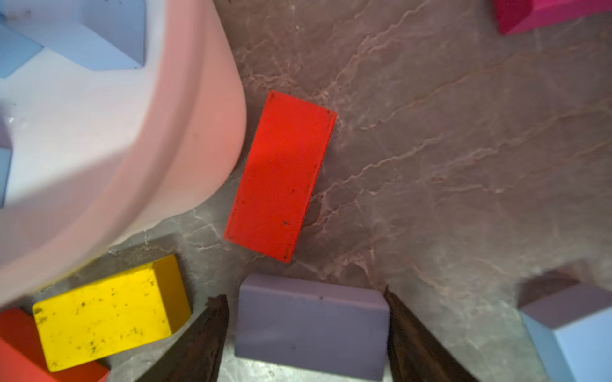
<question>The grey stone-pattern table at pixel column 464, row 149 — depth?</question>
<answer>Its depth is about 95 millimetres.</answer>
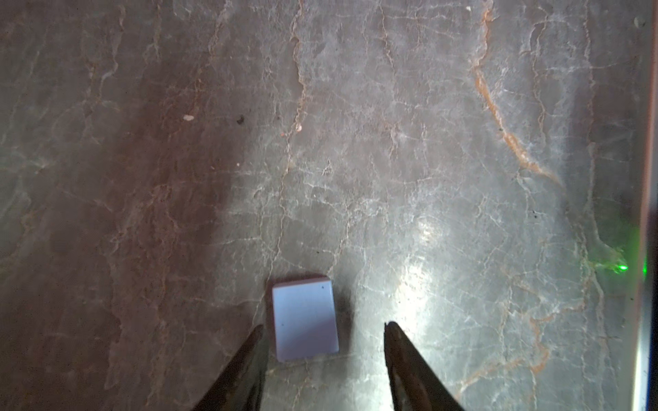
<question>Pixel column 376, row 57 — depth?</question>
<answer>Its depth is about 147 millimetres.</answer>
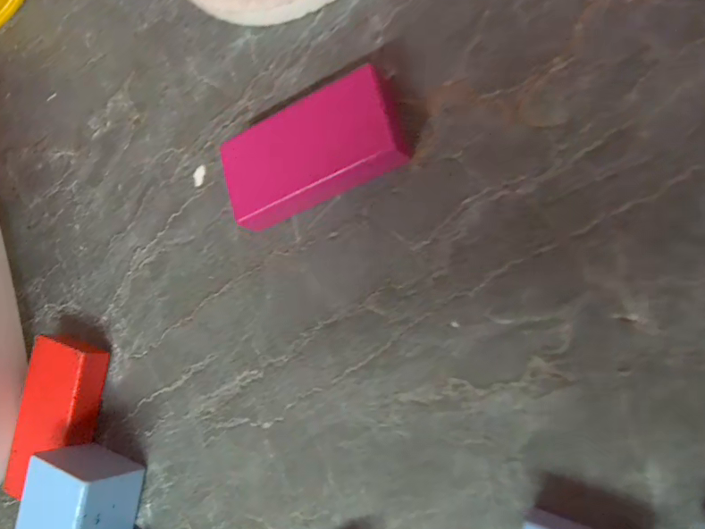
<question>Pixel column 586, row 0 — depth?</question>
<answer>Its depth is about 177 millimetres.</answer>
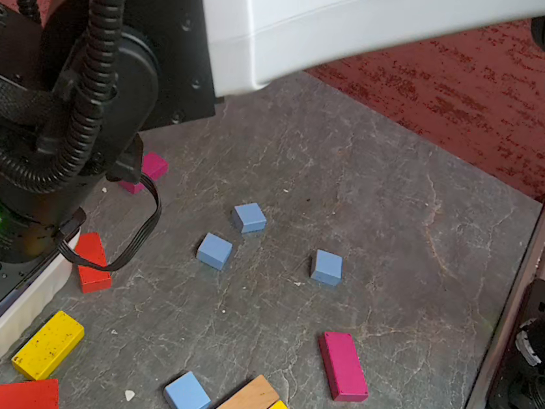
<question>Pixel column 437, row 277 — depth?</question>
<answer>Its depth is about 566 millimetres.</answer>
